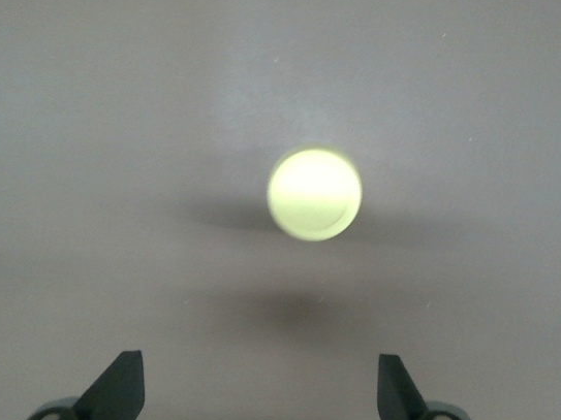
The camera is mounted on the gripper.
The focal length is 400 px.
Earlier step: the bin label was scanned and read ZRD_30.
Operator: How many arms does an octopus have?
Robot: Eight arms
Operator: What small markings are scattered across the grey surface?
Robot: A few tiny pale specks
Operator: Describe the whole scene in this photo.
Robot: A round, pale yellow-green object sits on a plain grey surface, with soft dark shadows near it. Two black gripper fingers poke in at the bottom left and bottom right. The rest of the surface is mostly empty apart from a few tiny light specks.
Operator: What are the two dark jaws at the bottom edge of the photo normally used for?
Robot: They are used to grip and hold objects so they can be picked up or moved.
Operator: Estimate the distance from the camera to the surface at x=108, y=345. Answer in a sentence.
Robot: It's about 0.351 m away.
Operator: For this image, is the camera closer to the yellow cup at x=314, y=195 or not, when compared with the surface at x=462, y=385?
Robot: Yes
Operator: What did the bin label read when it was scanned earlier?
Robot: The bin label read ZRD_30.
